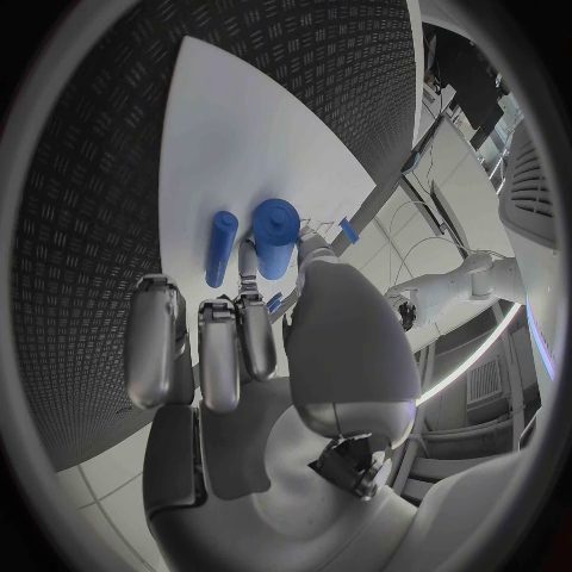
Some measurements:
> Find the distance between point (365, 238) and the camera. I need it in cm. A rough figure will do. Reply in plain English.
Approximately 143 cm.
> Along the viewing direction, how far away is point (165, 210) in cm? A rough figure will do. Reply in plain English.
Roughly 6 cm.
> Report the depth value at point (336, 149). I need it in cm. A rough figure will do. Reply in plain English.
It's 11 cm away.
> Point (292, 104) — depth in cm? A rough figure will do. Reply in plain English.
Roughly 6 cm from the viewpoint.
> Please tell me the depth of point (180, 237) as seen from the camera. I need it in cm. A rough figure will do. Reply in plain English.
8 cm, roughly.
